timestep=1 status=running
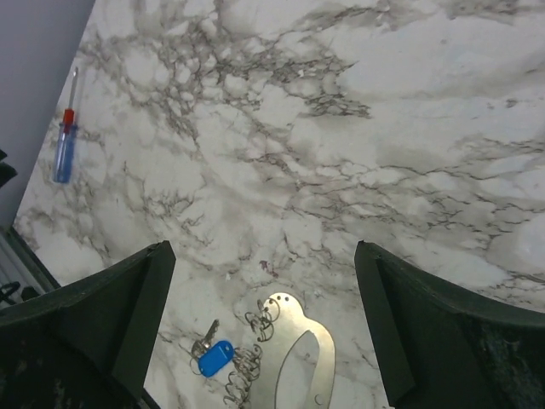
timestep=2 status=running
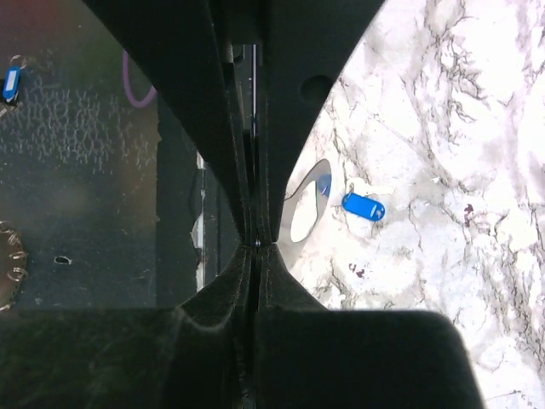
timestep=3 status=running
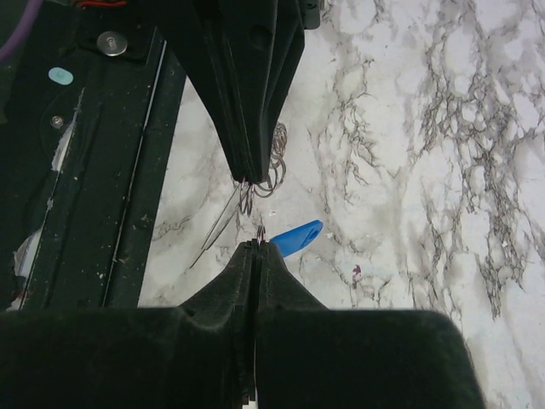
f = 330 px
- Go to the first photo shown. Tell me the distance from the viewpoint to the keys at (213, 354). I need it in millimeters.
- Approx. 343 millimetres
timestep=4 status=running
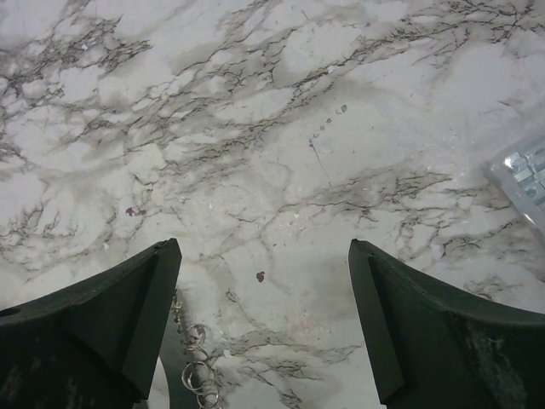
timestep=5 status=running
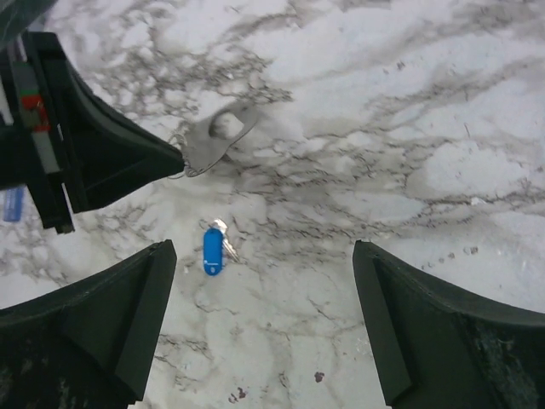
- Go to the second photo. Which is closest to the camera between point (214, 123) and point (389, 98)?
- Point (214, 123)
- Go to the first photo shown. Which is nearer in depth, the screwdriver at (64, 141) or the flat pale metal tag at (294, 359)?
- The flat pale metal tag
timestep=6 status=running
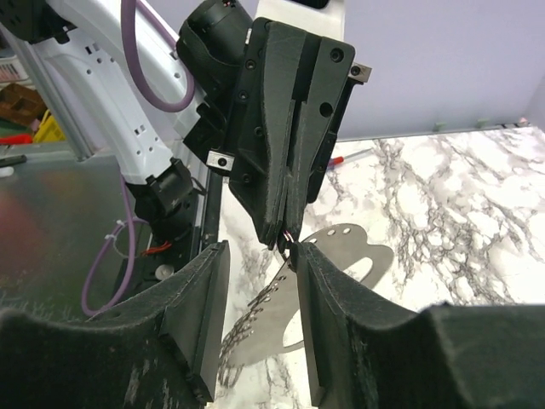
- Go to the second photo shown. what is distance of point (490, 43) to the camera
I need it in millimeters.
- Approx. 364 millimetres
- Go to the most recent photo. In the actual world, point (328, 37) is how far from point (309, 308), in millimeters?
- Approx. 151 millimetres
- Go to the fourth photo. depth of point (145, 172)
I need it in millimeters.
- Approx. 332 millimetres
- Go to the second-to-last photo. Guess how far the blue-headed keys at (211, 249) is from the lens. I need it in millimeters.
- Approx. 342 millimetres
